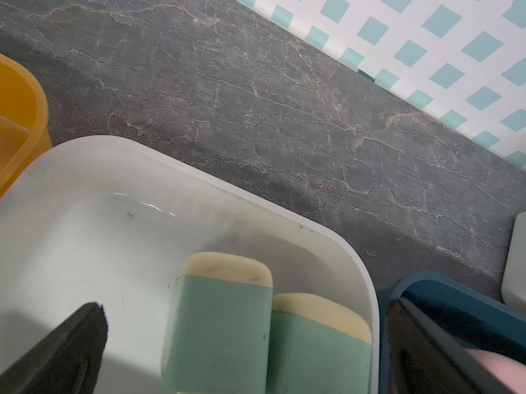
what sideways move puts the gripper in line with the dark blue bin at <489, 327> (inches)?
right 8.4 inches
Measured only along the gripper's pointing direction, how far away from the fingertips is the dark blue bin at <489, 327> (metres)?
0.102 metres
